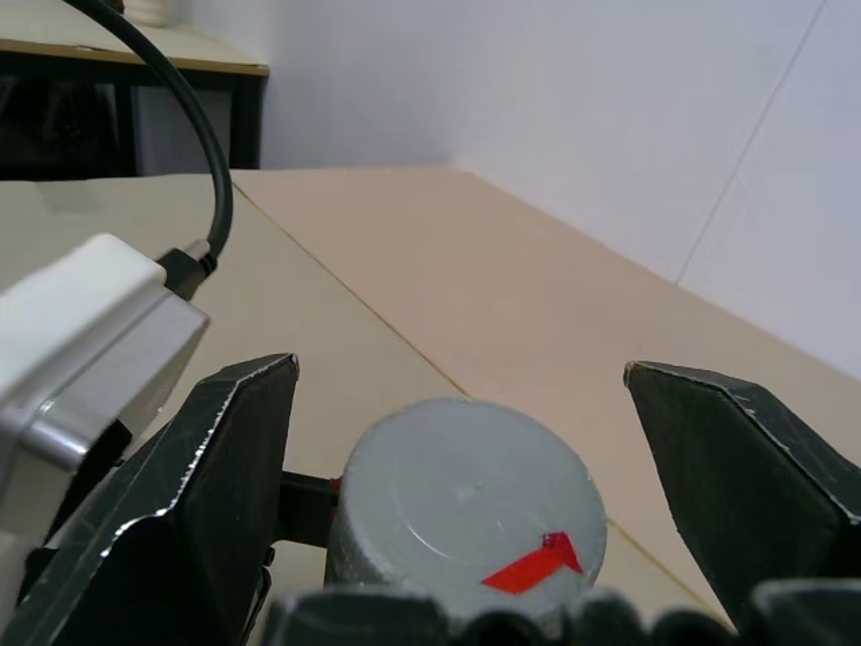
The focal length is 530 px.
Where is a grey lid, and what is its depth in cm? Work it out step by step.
Pixel: (455, 490)
Opposite edges: (346, 470), (603, 552)
Size in pixels = sqrt((603 - 346)^2 + (552 - 470)^2) = 270 px
Actual size: about 4.8 cm
Depth = focal length * actual size / size in pixels = 530 * 4.8 / 270 = 9.4 cm
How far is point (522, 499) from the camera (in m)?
0.095
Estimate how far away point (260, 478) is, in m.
0.078
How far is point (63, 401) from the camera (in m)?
0.090
